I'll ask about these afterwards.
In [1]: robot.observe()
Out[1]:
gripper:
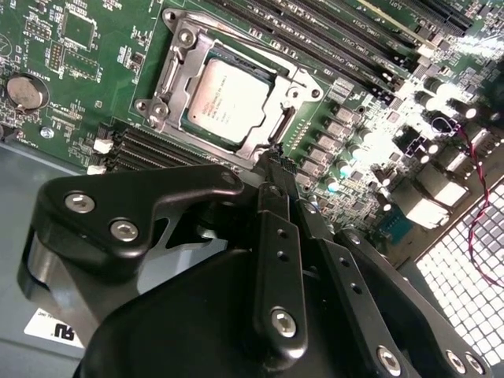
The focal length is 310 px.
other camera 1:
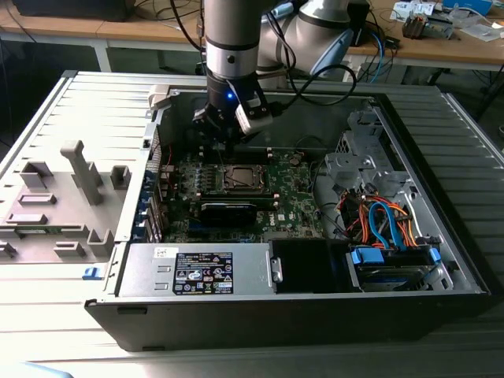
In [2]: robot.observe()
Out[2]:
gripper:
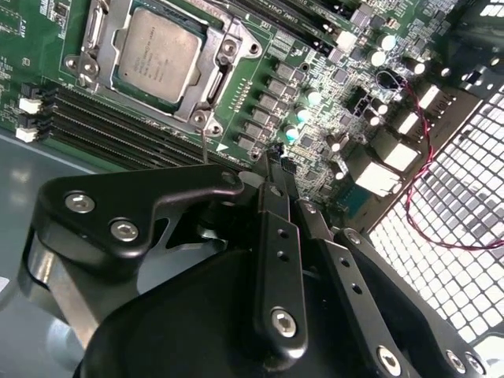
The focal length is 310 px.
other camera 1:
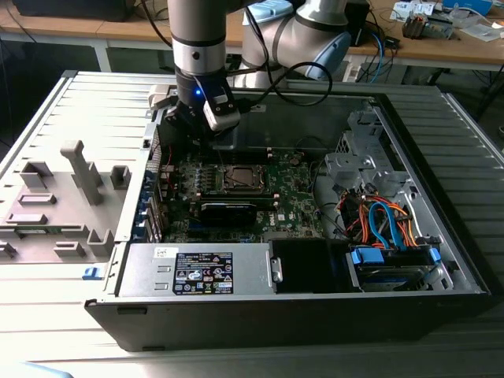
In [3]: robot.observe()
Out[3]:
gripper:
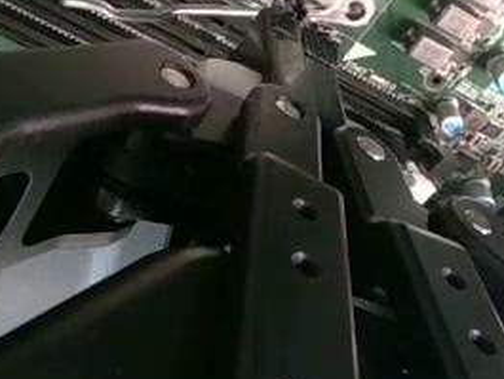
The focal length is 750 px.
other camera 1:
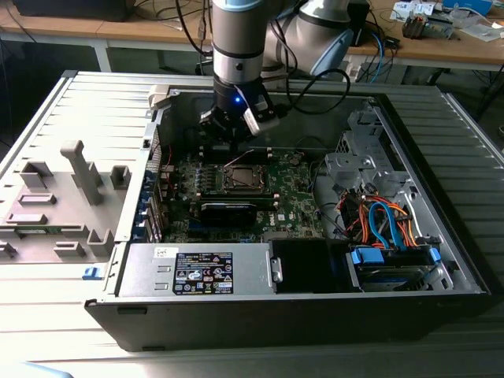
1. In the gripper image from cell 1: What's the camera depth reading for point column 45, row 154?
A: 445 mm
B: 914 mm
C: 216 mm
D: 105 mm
C
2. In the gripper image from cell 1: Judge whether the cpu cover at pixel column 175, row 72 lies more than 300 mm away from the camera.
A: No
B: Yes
A
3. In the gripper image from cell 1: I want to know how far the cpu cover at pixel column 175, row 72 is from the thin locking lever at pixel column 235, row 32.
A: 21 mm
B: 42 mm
B
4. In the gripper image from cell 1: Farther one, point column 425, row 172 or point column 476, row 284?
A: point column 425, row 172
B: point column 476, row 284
A
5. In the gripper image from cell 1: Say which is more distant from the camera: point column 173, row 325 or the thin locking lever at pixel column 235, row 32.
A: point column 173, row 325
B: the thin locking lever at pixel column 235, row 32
B
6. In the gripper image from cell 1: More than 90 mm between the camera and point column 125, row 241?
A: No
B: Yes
A
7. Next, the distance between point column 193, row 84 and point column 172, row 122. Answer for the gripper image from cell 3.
10 mm
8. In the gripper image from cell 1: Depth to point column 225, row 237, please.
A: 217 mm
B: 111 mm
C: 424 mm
B
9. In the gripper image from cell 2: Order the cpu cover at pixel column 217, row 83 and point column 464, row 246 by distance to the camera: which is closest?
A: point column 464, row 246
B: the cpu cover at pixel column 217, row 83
A
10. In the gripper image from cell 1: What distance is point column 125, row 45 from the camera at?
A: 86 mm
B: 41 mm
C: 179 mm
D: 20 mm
C
